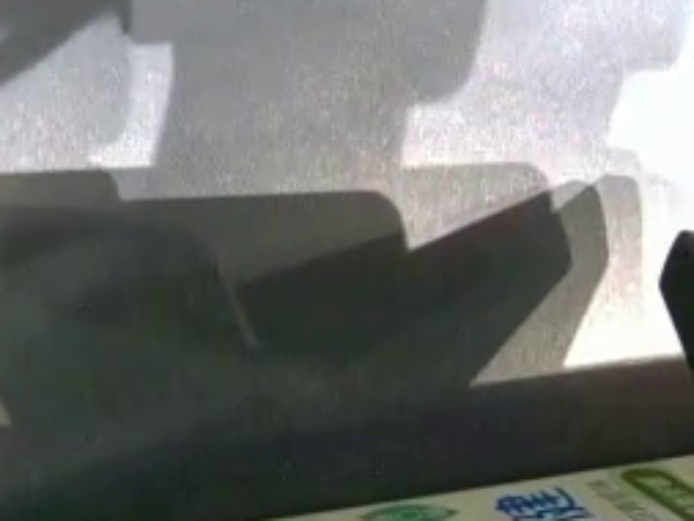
Estimate the true distance between the point at <355, 344> and the point at <429, 442>. They're about 2.2cm apart.
What's the distance to the point at <429, 442> from the camera position? Looks like 15.3cm.
How far is the point at <157, 204> away from the point at <201, 456>? Looks like 4.2cm.
Estimate how far from the lens the point at <355, 344> is. Maybe 14.8cm.
Distance between the point at <481, 470> and the point at <160, 217> please That's roughly 6.9cm.
What's the range from the camera to the point at <157, 204>? I'd say 13.8cm.
Tell me the distance from the camera to the point at <481, 470>. About 15.6cm from the camera.
is the camera less than 8.9cm away from the point at <201, 456>
Write 1 for yes and 0 for no. 0
